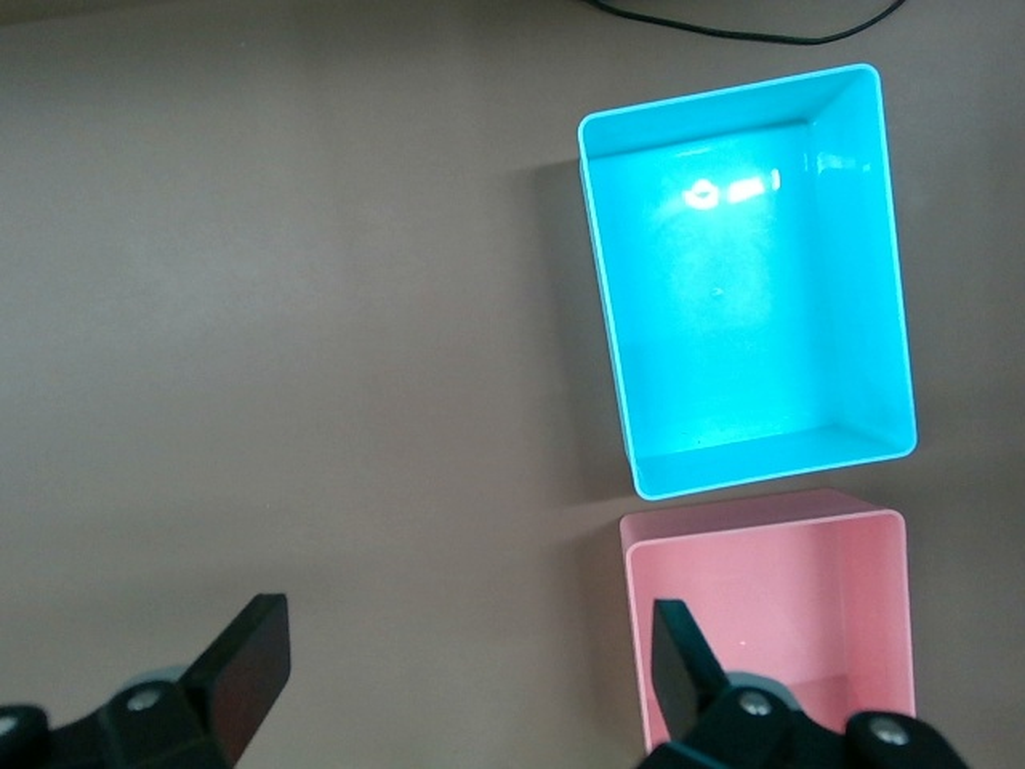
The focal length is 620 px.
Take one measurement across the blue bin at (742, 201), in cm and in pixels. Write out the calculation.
Actual span ~ 31.9 cm
Opposite edges: (724, 89), (786, 475)
Apparent span = sqrt((786 - 724)**2 + (475 - 89)**2) = 391 px
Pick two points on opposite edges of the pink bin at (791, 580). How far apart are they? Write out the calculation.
Actual span ~ 24.9 cm
Opposite edges: (633, 632), (907, 601)
Apparent span = sqrt((907 - 633)**2 + (632 - 601)**2) = 276 px
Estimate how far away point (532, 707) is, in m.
0.651
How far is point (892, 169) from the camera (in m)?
0.581
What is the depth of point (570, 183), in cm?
58.5
